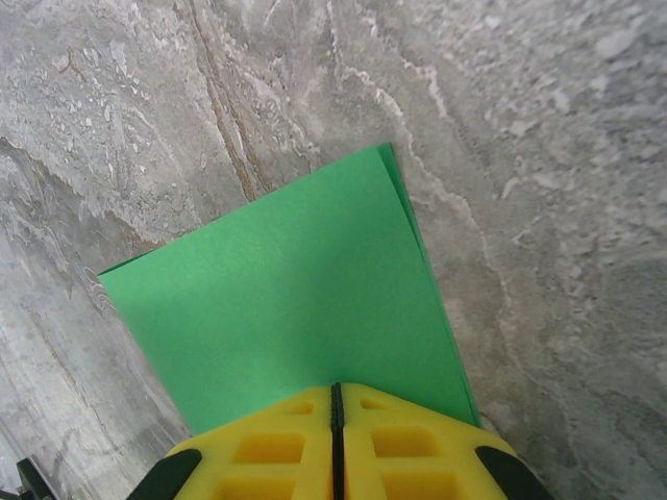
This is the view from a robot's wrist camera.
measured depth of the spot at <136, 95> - 11.8 cm
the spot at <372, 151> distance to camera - 7.2 cm
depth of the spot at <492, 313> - 6.7 cm
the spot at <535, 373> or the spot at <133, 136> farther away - the spot at <133, 136>
